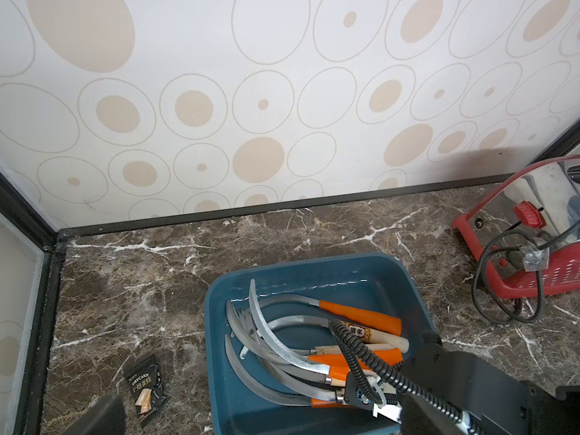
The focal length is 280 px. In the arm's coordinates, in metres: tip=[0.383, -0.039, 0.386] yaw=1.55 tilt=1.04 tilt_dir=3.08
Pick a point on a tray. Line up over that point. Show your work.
Tray: at (256, 428)
Where the gripper would land: (245, 433)
Error right in the picture ≈ 0.016 m
Error up in the picture ≈ 0.006 m
Picture right, in the arm's axes = (cos(yaw), sin(yaw)) = (cos(1.55), sin(1.55)) = (0.021, 1.000)
Picture up, in the arm's axes = (-sin(yaw), cos(yaw)) = (-1.000, 0.021)
Move = error right × picture right + error up × picture up = 0.016 × (0.021, 1.000) + 0.006 × (-1.000, 0.021) = (-0.006, 0.016) m
New position = tip + move = (0.383, -0.039) + (-0.006, 0.016) = (0.377, -0.023) m
Distance to move = √((-0.006)² + 0.016²) = 0.017 m
Lined up before moving (within 0.02 m)? 0.017 < 0.02, so yes
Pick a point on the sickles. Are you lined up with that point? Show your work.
Sickles: at (356, 313)
Where the gripper would land: (245, 433)
Error right in the picture ≈ 0.192 m
Error up in the picture ≈ 0.170 m
Picture right, in the arm's axes = (cos(yaw), sin(yaw)) = (cos(1.55), sin(1.55)) = (0.021, 1.000)
Picture up, in the arm's axes = (-sin(yaw), cos(yaw)) = (-1.000, 0.021)
Move = error right × picture right + error up × picture up = 0.192 × (0.021, 1.000) + 0.170 × (-1.000, 0.021) = (-0.166, 0.196) m
New position = tip + move = (0.383, -0.039) + (-0.166, 0.196) = (0.217, 0.157) m
Distance to move = √((-0.166)² + 0.196²) = 0.257 m
Lined up (within 0.02 m)? 0.257 ≥ 0.02, so no
